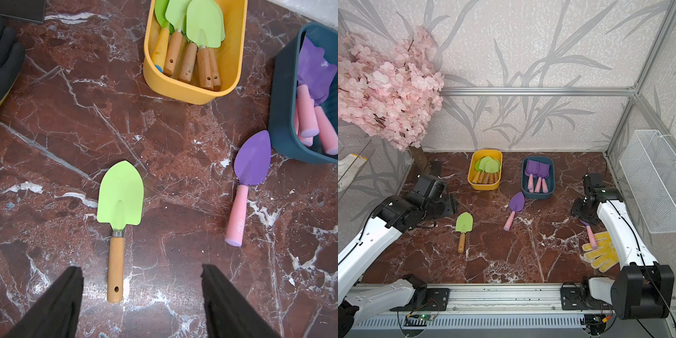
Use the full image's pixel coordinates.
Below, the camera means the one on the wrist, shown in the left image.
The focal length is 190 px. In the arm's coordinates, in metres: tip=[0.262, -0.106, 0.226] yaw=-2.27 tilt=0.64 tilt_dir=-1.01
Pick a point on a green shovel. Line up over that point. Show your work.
Green shovel: at (120, 196)
Going straight down, the gripper lands at: (111, 222)
Error right in the image ~ 0.015 m
Error up in the image ~ 0.037 m
Image right, in the arm's axes = (cos(yaw), sin(yaw)) = (cos(-2.27), sin(-2.27)) = (-0.644, -0.765)
Image up, in the arm's axes = (-sin(yaw), cos(yaw)) = (0.765, -0.644)
Move = error right * image right + error up * image up = 0.015 * (-0.644, -0.765) + 0.037 * (0.765, -0.644) = (0.019, -0.035) m
New position = tip + move = (0.262, -0.106) + (0.019, -0.035) = (0.281, -0.141) m
Distance to move = sqrt(0.019**2 + (-0.035)**2) = 0.040 m
Lined up before moving (within 0.02 m)? 0.040 >= 0.02, so no
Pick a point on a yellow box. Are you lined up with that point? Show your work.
Yellow box: at (190, 91)
Going straight down, the gripper lands at: (111, 222)
Error right in the image ~ 0.116 m
Error up in the image ~ 0.190 m
Image right, in the arm's axes = (cos(yaw), sin(yaw)) = (cos(-2.27), sin(-2.27)) = (-0.644, -0.765)
Image up, in the arm's axes = (-sin(yaw), cos(yaw)) = (0.765, -0.644)
Move = error right * image right + error up * image up = 0.116 * (-0.644, -0.765) + 0.190 * (0.765, -0.644) = (0.071, -0.211) m
New position = tip + move = (0.262, -0.106) + (0.071, -0.211) = (0.333, -0.317) m
Distance to move = sqrt(0.071**2 + (-0.211)**2) = 0.223 m
Lined up (within 0.02 m)? 0.223 >= 0.02, so no
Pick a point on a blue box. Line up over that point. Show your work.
Blue box: at (282, 139)
Going straight down, the gripper lands at: (111, 222)
Error right in the image ~ 0.307 m
Error up in the image ~ 0.132 m
Image right, in the arm's axes = (cos(yaw), sin(yaw)) = (cos(-2.27), sin(-2.27)) = (-0.644, -0.765)
Image up, in the arm's axes = (-sin(yaw), cos(yaw)) = (0.765, -0.644)
Move = error right * image right + error up * image up = 0.307 * (-0.644, -0.765) + 0.132 * (0.765, -0.644) = (-0.097, -0.320) m
New position = tip + move = (0.262, -0.106) + (-0.097, -0.320) = (0.165, -0.426) m
Distance to move = sqrt((-0.097)**2 + (-0.320)**2) = 0.334 m
Lined up before moving (within 0.02 m)? 0.334 >= 0.02, so no
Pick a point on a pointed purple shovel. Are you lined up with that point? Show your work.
Pointed purple shovel: at (252, 159)
Going straight down, the gripper lands at: (111, 222)
Error right in the image ~ 0.269 m
Error up in the image ~ 0.102 m
Image right, in the arm's axes = (cos(yaw), sin(yaw)) = (cos(-2.27), sin(-2.27)) = (-0.644, -0.765)
Image up, in the arm's axes = (-sin(yaw), cos(yaw)) = (0.765, -0.644)
Move = error right * image right + error up * image up = 0.269 * (-0.644, -0.765) + 0.102 * (0.765, -0.644) = (-0.095, -0.271) m
New position = tip + move = (0.262, -0.106) + (-0.095, -0.271) = (0.167, -0.377) m
Distance to move = sqrt((-0.095)**2 + (-0.271)**2) = 0.287 m
Lined up (within 0.02 m)? 0.287 >= 0.02, so no
